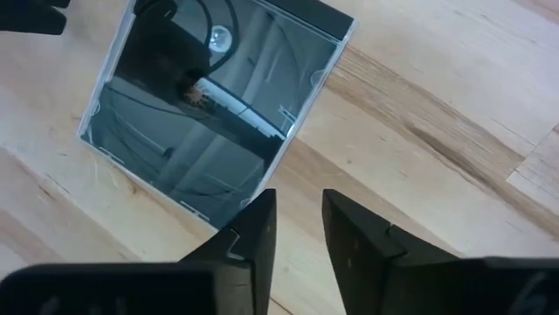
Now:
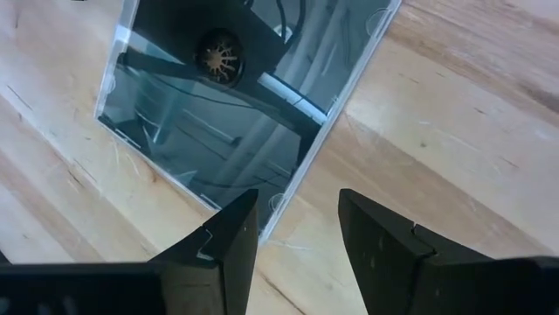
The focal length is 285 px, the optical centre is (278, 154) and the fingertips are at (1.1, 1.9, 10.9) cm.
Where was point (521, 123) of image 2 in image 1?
[406, 147]
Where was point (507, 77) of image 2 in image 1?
[397, 118]
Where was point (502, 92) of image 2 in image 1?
[394, 127]
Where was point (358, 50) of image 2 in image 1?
[305, 94]
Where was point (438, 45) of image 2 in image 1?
[356, 95]
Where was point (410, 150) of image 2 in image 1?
[341, 164]
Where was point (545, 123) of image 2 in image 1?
[419, 147]
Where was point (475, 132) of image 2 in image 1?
[381, 153]
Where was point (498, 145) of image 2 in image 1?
[394, 161]
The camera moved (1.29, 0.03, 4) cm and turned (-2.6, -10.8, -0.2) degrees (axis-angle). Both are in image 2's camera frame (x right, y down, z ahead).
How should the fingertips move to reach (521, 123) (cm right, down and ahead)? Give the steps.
In image 1: (406, 147)
Lens distortion: small
Corrected for the turn = (406, 147) rotated by (2.6, 10.8, 0.2) degrees = (478, 133)
Parallax in x = 478 - 521 = -43 px
Pixels from centre = 478 - 278 = 200 px
Depth = (focal length * move right - pixels from centre * move ahead) / parallax = (285 * 1.29 - 200 * 4) / (-43) = (367.65 - 800) / (-43) = -432.35 / (-43) = 10.1 cm
Right of the camera ~ 8.8 cm
Down from the camera ~ -1.1 cm
From the fingertips = (right, down, depth) - fingertips = (8.8, -1.1, 10.1) - (1.1, 1.9, 10.9) = (7.7, -3.0, -0.8) cm
Is that point where the fingertips would close? no
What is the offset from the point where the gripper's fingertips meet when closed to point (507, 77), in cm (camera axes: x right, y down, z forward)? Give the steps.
In image 1: (397, 118)
Lens distortion: small
Corrected for the turn = (397, 118) rotated by (2.6, 10.8, 0.2) degrees = (468, 101)
Parallax in x = 468 - 507 = -39 px
Pixels from centre = 468 - 278 = 190 px
Depth = (focal length * move right - pixels from centre * move ahead) / parallax = (285 * 1.29 - 190 * 4) / (-39) = (367.65 - 760) / (-39) = -392.35 / (-39) = 10.1 cm
Right of the camera ~ 8.3 cm
Down from the camera ~ -2.8 cm
From the fingertips = (right, down, depth) - fingertips = (8.3, -2.8, 10.1) - (1.1, 1.9, 10.9) = (7.2, -4.7, -0.8) cm
Is that point where the fingertips would close? no
